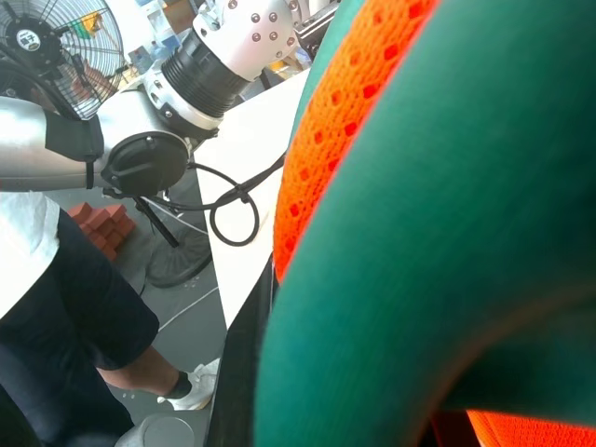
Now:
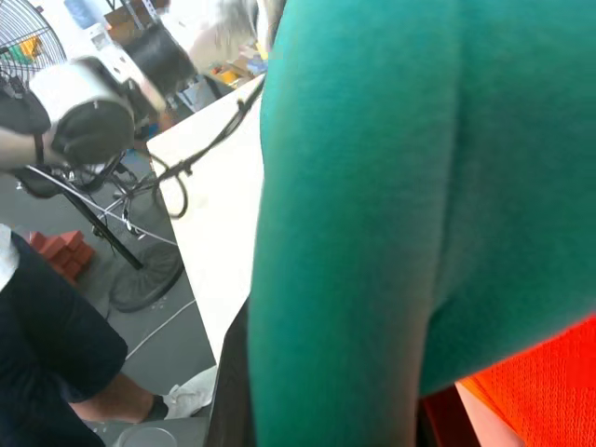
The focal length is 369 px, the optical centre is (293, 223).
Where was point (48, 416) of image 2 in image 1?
[82, 385]
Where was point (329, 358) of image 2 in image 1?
out of view
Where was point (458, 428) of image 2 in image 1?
on the gripper
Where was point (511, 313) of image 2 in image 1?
out of view
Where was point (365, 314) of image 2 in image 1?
out of view
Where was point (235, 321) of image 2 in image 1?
on the gripper
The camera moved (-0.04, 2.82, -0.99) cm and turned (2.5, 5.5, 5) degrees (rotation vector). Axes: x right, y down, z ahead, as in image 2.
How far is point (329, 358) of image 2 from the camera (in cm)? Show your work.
In image 1: out of view, so can't triangulate
Depth by eye ≈ 5.3 cm
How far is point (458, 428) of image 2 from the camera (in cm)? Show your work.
In image 1: it moves with the camera, so can't triangulate
Depth by eye ≈ 5.7 cm
